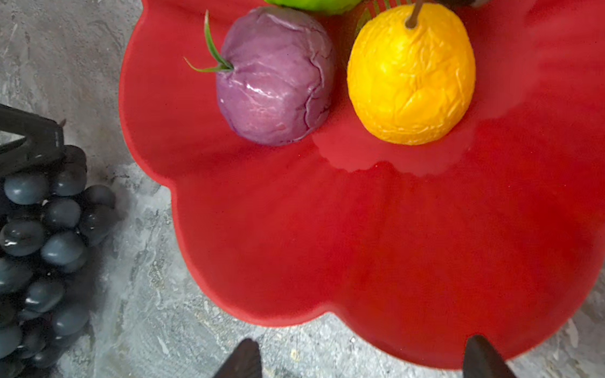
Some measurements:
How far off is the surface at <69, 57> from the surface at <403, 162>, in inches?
10.9 in
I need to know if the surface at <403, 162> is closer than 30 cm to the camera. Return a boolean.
true
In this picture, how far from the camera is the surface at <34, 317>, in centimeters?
24.2 cm
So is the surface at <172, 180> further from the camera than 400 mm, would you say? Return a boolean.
false
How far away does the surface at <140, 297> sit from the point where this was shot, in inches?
9.8 in
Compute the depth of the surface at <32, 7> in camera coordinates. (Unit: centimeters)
33.5 cm
